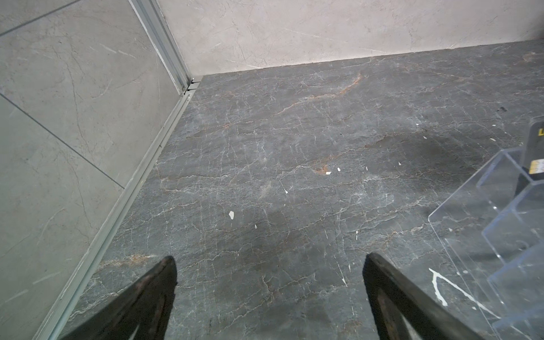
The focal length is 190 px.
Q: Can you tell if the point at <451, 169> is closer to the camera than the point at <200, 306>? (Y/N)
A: N.
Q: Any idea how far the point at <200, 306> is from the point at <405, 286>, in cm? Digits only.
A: 18.0
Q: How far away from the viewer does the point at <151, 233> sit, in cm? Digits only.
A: 23.1
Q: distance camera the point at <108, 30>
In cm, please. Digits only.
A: 32.1
